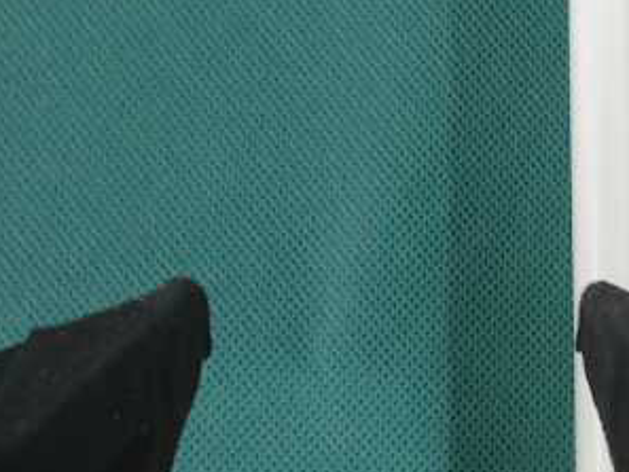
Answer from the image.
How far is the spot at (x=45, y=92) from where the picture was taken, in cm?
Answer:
24 cm.
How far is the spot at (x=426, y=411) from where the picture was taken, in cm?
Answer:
23 cm.
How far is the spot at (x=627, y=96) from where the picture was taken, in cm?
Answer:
20 cm.
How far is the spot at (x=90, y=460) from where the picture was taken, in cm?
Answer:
12 cm.
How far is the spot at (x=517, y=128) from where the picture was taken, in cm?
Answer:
24 cm.
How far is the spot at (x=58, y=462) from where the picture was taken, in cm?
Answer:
11 cm.
